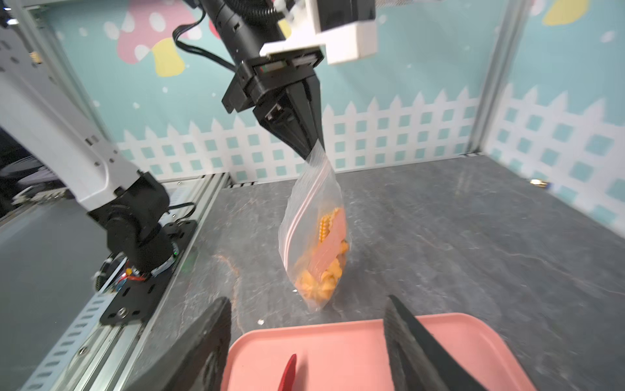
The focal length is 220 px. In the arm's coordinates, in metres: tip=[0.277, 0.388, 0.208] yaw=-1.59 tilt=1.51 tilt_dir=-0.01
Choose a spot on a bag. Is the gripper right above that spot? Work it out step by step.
Bag: pixel (313, 238)
Going straight down, the gripper lands: below the image
Gap right in the image ≈ -0.001 m
Gap up in the image ≈ 0.107 m
Image right, in the arm's axes = (cos(yaw), sin(yaw)) = (cos(-1.59), sin(-1.59)) = (-0.019, -1.000)
Image up, in the arm's axes = (-sin(yaw), cos(yaw)) = (1.000, -0.019)
Move = gap right · image right + gap up · image up = -0.001 · (-0.019, -1.000) + 0.107 · (1.000, -0.019) = (0.107, -0.001) m
Goal = tip + move = (0.277, 0.388) + (0.107, -0.001) = (0.384, 0.387) m
Length of the move = √(0.107² + (-0.001)²) = 0.107 m
Lined up (within 0.02 m)? 0.107 ≥ 0.02, so no
